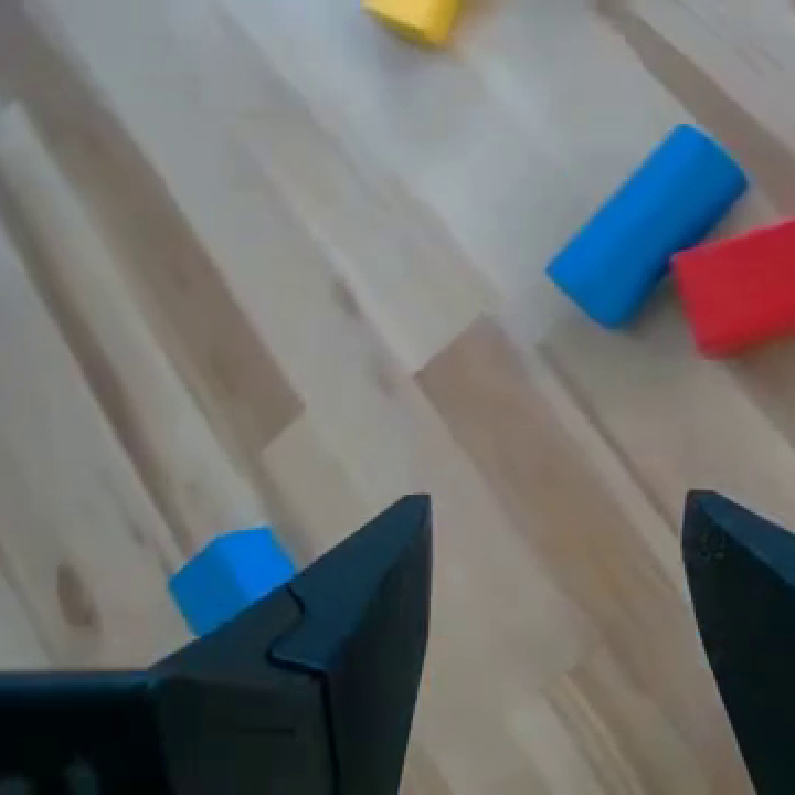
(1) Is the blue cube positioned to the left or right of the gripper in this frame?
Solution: left
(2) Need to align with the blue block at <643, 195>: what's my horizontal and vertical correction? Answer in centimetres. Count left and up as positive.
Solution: (-3.4, 3.7)
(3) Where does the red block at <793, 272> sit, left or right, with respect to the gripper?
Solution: right
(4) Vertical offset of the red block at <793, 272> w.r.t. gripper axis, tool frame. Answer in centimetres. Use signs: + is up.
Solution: 1.8
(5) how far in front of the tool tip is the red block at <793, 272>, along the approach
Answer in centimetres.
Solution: 10.6
